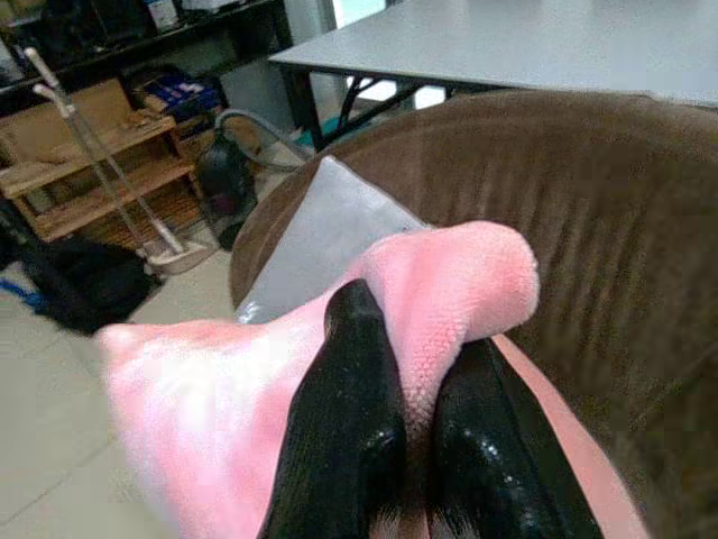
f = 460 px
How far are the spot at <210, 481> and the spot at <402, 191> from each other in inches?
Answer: Straight line: 21.7 inches.
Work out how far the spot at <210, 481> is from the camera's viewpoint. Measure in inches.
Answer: Estimated at 4.8 inches.
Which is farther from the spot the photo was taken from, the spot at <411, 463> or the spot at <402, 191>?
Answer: The spot at <402, 191> is the more distant one.
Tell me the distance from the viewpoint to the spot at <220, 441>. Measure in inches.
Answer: Estimated at 4.8 inches.
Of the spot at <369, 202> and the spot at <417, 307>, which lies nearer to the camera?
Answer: The spot at <417, 307> sits closer.
